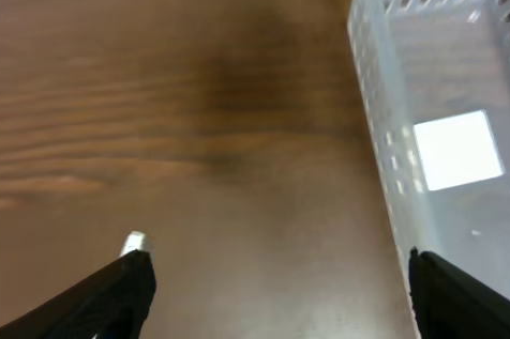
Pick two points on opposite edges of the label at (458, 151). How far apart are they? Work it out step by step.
Physical size ≈ 4.6 cm
Edges: (450, 117), (466, 183)
Size in pixels = sqrt((466 - 450)^2 + (183 - 117)^2) = 68 px
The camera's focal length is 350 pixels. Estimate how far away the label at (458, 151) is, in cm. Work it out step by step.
Depth = focal length * physical size / size in pixels = 350 * 4.6 / 68 = 23.7 cm
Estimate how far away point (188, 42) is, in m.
0.251
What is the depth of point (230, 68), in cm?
24.7
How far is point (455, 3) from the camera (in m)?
0.248
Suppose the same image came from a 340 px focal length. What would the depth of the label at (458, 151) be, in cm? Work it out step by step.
Depth = focal length * physical size / size in pixels = 340 * 4.6 / 68 = 23.0 cm
